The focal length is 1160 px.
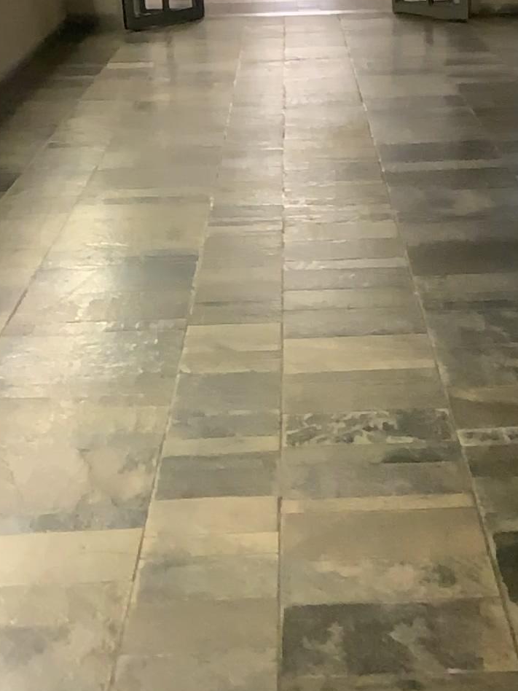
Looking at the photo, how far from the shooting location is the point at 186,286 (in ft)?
13.1

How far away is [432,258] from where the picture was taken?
4151 mm

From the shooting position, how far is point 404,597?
2379 mm

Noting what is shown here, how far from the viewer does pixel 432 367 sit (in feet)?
11.0

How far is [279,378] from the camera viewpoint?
10.9 feet

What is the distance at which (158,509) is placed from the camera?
2.72 metres

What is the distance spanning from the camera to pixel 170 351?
352 cm

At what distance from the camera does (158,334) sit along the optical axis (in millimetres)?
3631

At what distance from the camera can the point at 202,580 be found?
247 cm
